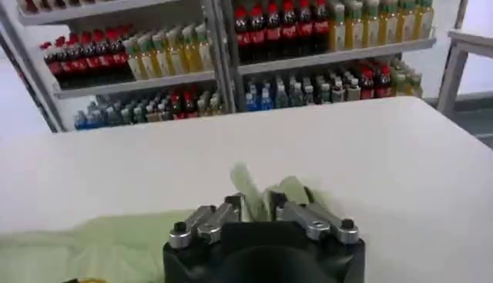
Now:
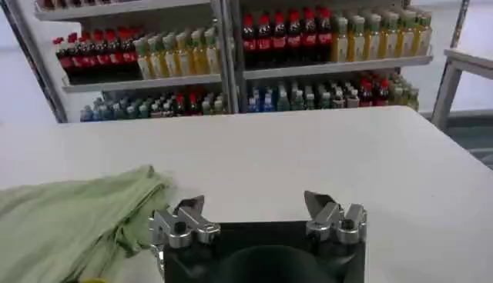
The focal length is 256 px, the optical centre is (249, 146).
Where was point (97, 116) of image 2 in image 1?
[91, 121]
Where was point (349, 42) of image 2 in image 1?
[347, 29]
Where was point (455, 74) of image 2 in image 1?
[461, 57]
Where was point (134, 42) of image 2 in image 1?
[123, 43]
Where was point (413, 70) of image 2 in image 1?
[415, 55]
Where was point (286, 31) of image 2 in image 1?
[281, 22]
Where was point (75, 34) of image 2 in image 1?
[62, 37]
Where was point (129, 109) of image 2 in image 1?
[123, 112]
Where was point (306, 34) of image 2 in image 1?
[302, 23]
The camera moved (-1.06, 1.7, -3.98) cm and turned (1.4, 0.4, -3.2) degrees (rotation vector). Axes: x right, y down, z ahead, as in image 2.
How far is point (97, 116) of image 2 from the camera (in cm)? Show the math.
Match in image 1: (91, 121)
Lens distortion: small
Without the rotation = (91, 121) rotated by (-1.4, -0.4, 3.2) degrees = (90, 118)
Disparity in x = 90 - 97 = -7 px, too small to triangulate
Depth by eye ≈ 142.8 cm
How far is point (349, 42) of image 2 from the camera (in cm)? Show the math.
Match in image 1: (347, 29)
Lens distortion: small
Without the rotation = (347, 29) rotated by (-1.4, -0.4, 3.2) degrees = (350, 42)
Disparity in x = 350 - 349 = 1 px, too small to triangulate
Depth by eye ≈ 118.3 cm
